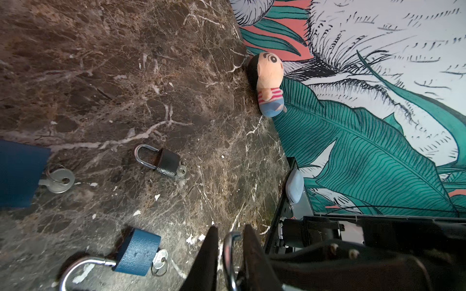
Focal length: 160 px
If the gripper sweeps from the far left of the camera view to the far right, does it pass the small black padlock at (167, 165) before or after passing its current position? Before.
Which side of the image centre has room free of the open-shackled blue padlock at (139, 256), left or right? Right.
